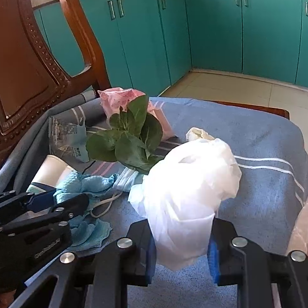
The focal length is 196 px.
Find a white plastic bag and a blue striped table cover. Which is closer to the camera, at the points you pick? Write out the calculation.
White plastic bag: pixel (189, 179), depth ≈ 9.6 cm
Blue striped table cover: pixel (265, 154), depth ≈ 23.0 cm
Comparison: 9.6 < 23.0
Answer: white plastic bag
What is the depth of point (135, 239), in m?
0.085
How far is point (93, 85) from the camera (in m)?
0.379
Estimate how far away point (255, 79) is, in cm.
136.5
